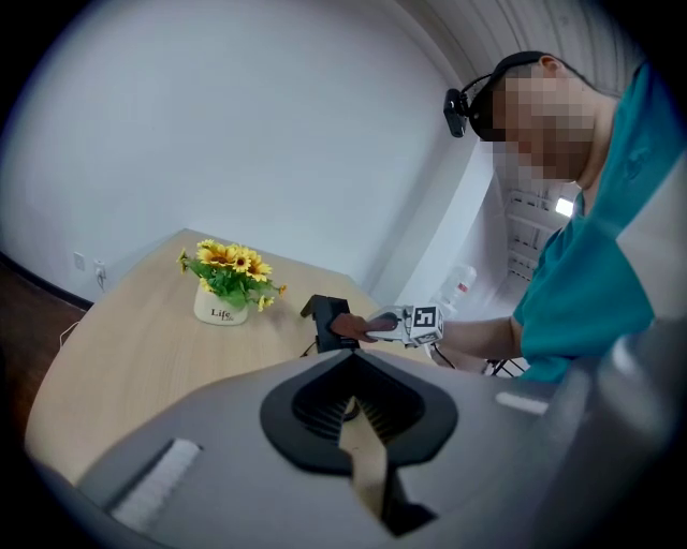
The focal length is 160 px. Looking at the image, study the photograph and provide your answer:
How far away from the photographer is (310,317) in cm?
48.7

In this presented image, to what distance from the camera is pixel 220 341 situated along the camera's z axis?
265mm

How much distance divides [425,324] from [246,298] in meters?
0.383

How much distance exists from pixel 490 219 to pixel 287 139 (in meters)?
2.731

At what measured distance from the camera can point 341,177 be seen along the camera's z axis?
0.796 m

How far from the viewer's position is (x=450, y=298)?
1.445 metres

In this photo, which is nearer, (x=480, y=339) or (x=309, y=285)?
(x=480, y=339)

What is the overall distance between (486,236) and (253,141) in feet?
9.834

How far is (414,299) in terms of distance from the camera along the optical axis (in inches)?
48.44

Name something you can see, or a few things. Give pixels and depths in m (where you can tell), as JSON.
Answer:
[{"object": "phone", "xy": [322, 316], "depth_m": 0.404}, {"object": "sunflowers", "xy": [223, 290], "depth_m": 0.254}, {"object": "cloth", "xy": [352, 325], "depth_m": 0.404}, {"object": "table", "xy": [140, 353]}]

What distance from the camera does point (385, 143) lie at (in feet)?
2.604

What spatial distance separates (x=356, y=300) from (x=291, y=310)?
38.5cm

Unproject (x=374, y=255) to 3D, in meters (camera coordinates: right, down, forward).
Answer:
(0.206, -0.127, 1.156)

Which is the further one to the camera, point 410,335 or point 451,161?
point 451,161

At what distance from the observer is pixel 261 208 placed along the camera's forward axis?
0.696 metres

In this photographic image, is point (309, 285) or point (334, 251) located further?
point (334, 251)

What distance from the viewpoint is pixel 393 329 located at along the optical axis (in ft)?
1.291

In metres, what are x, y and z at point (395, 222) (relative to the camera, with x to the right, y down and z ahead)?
(0.357, -0.364, 1.105)
